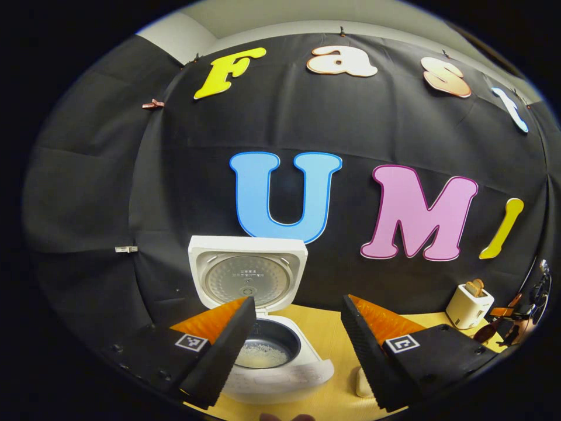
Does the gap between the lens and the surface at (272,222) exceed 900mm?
No
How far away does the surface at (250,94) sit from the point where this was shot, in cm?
Around 52.3cm
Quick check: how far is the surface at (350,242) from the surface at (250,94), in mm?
Around 645mm
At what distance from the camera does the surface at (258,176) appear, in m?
Around 0.552m
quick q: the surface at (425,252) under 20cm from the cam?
No
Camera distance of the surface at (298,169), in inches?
Around 20.2in
